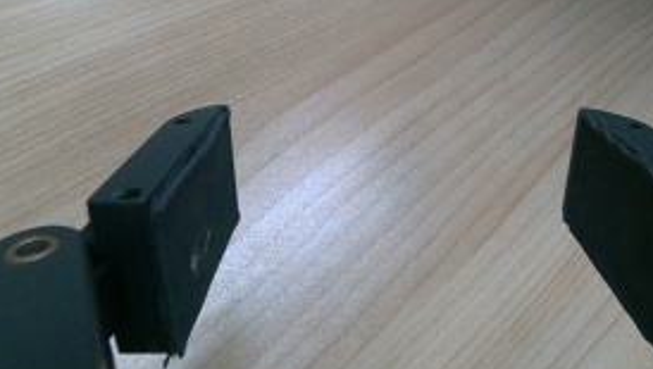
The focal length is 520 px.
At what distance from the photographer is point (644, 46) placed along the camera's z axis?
22.3cm

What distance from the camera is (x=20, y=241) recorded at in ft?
0.251

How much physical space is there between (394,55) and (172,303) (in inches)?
5.62

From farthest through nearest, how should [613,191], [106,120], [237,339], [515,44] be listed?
[515,44] > [106,120] > [237,339] > [613,191]

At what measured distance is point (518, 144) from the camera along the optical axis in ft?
0.608

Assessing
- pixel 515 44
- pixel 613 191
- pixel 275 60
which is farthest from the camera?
pixel 515 44

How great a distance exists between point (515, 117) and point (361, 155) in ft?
0.215

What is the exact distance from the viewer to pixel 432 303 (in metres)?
0.153

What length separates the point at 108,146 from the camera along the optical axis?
161 mm

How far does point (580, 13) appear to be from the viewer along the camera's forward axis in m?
0.227

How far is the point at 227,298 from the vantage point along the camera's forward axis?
14.5 cm

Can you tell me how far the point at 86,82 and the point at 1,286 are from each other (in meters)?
0.118

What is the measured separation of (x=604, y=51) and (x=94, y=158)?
8.16 inches

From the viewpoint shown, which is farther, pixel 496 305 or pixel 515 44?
pixel 515 44

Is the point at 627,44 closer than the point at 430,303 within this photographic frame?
No

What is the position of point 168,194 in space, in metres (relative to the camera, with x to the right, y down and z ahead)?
(-0.023, 0.001, 0.077)

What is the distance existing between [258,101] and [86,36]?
0.062m

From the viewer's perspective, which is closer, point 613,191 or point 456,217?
point 613,191

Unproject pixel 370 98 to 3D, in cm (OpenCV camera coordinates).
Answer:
(1.6, -3.1, 18.4)

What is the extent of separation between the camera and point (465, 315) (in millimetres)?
153

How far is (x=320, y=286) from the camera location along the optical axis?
15.1cm

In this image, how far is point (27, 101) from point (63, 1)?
0.043 meters

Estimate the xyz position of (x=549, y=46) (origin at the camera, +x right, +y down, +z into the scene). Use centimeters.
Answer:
(9.6, -6.0, 21.3)
